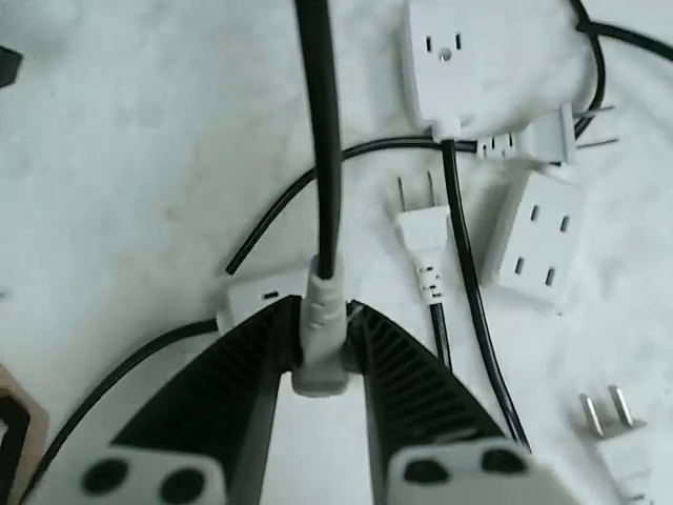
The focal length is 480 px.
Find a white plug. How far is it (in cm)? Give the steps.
Location: (533, 246)
Endpoints: (520, 292), (557, 180)
Apparent size = sqrt((557 - 520)^2 + (292 - 180)^2) = 118 px
Physical size ≈ 4.8 cm
Distance = focal length * physical size / apparent size = 480 * 4.8 / 118 = 19.5 cm
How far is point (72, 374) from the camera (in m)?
0.20
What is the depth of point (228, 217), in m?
0.21
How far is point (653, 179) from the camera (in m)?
0.21
